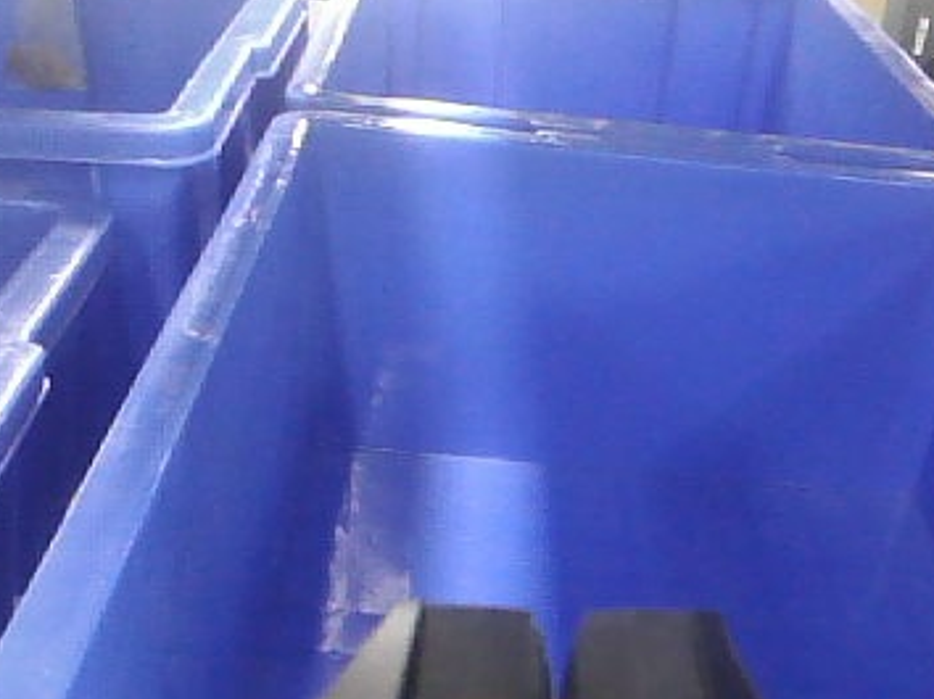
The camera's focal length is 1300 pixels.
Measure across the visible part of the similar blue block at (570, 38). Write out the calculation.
Real span ≈ 33.9 cm
Edges: (332, 11), (926, 80)
Span in the image = sqrt((926 - 332)^2 + (80 - 11)^2) = 598 px
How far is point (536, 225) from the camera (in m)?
0.601
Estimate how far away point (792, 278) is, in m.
0.611
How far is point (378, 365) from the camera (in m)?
0.634
